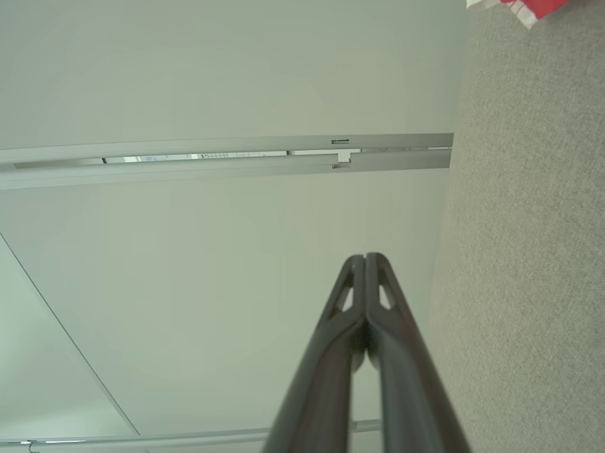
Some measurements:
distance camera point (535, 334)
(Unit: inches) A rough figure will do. ~8 in
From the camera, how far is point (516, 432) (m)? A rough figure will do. ~0.23 m
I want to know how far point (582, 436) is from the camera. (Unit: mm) ~164 mm
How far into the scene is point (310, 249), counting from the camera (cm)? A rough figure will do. ~79 cm
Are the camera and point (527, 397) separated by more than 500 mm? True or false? false
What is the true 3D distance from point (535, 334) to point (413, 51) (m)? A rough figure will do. ~0.53 m
